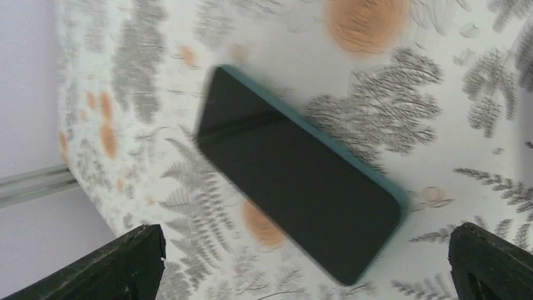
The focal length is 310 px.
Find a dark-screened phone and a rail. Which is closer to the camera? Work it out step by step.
Dark-screened phone: at (299, 176), depth ≈ 17.7 cm
Rail: at (32, 180), depth ≈ 46.1 cm
Depths: 17.7 < 46.1
Answer: dark-screened phone
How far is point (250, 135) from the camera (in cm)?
19.4
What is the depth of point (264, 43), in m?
0.183
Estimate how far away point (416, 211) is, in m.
0.146
